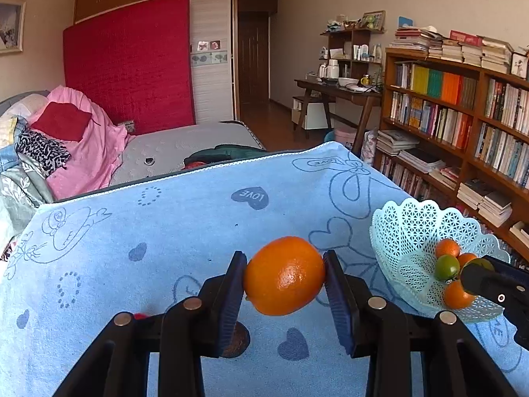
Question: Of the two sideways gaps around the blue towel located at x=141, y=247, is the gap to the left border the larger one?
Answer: no

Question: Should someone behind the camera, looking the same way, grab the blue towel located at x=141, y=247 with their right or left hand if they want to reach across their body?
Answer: right

